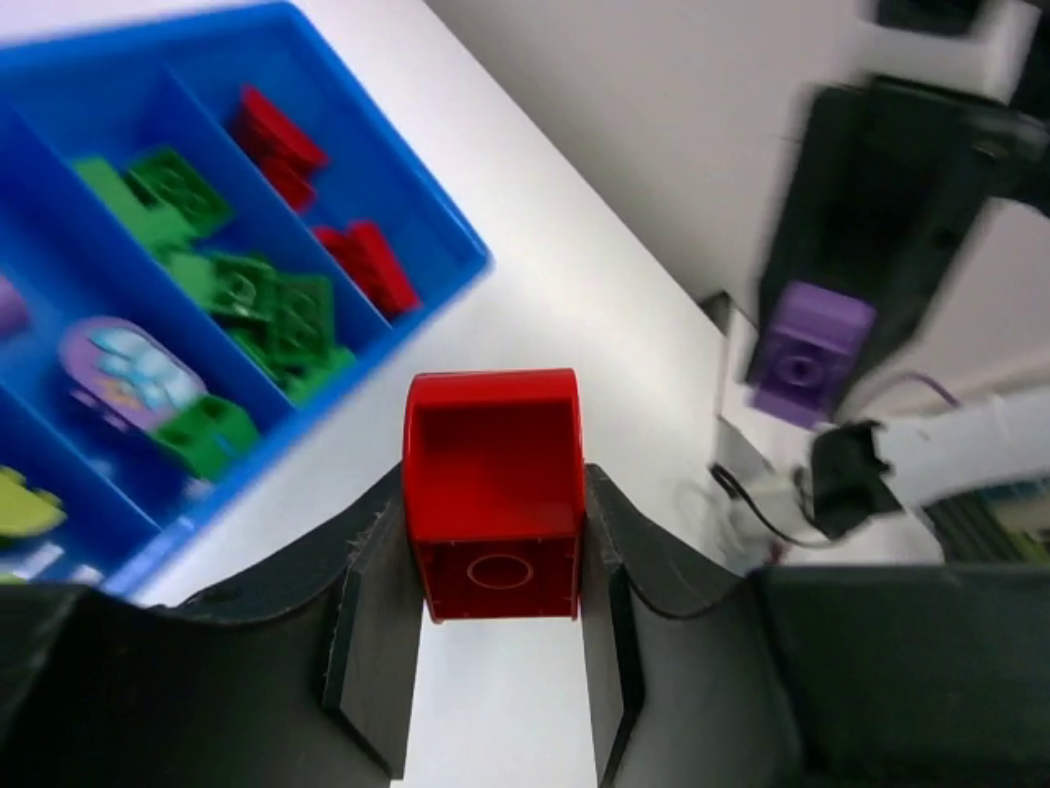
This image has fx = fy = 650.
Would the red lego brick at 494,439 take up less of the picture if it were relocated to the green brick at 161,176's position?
yes
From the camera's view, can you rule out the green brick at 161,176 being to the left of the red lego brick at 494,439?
no
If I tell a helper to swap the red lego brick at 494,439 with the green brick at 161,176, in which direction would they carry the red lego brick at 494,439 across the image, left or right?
left
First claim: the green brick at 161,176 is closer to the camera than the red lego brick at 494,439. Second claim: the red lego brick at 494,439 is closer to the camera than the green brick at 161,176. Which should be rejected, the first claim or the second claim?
the first claim
